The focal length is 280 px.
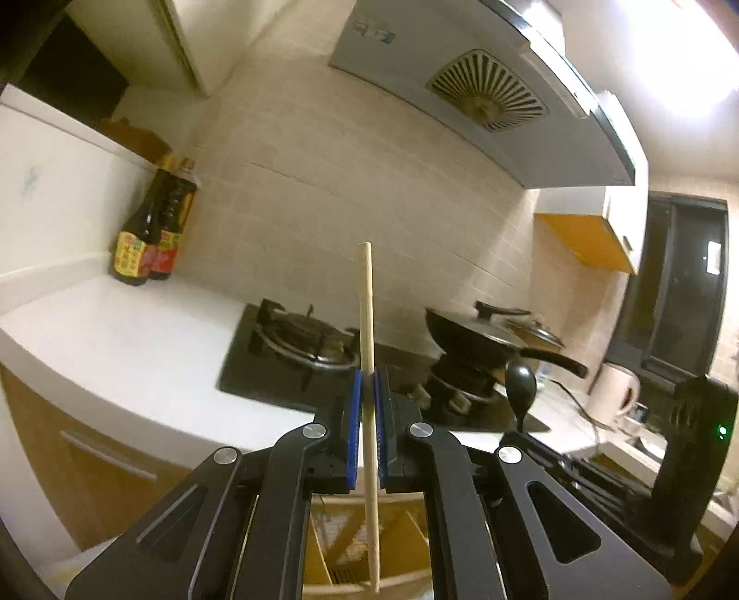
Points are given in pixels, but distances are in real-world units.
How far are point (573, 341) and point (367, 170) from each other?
1287mm

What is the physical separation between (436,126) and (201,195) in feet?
2.532

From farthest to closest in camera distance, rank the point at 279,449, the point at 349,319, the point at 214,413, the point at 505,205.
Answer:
the point at 505,205
the point at 349,319
the point at 214,413
the point at 279,449

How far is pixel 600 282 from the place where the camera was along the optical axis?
112.3cm

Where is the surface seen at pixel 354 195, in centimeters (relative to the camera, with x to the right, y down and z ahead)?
(-4.3, -32.2, 78.6)

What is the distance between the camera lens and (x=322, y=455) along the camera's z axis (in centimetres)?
7.1

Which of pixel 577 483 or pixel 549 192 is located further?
pixel 549 192

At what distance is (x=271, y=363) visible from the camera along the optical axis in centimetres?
41.9

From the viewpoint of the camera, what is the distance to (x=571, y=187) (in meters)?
0.859

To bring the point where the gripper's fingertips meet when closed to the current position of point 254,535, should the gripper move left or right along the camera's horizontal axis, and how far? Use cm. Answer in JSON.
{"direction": "left", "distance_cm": 2.3}

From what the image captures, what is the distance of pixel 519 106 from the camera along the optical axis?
22.00 inches

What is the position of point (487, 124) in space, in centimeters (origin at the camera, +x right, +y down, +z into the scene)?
(37.4, -58.0, 71.7)

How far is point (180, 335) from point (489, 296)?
1009mm

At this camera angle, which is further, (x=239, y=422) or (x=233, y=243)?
(x=233, y=243)

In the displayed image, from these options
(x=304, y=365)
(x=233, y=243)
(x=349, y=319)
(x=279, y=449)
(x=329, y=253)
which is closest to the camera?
(x=279, y=449)

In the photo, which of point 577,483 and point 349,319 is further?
point 349,319

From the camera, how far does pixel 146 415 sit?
189mm

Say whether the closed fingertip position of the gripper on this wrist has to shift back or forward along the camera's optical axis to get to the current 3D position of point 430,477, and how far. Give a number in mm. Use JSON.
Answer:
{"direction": "back", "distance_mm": 66}

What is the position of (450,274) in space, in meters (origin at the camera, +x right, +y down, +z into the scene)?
(0.279, -0.109, 0.952)

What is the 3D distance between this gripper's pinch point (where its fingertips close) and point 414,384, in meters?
0.482

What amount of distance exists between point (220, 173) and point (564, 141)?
0.999m

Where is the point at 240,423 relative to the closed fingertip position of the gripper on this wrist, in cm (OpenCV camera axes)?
(-13.4, 8.6, 12.5)

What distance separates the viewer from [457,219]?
910 mm

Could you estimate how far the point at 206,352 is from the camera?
36.0cm

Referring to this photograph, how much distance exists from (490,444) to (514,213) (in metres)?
0.912

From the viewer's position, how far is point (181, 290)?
557 millimetres

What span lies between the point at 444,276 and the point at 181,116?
988 mm
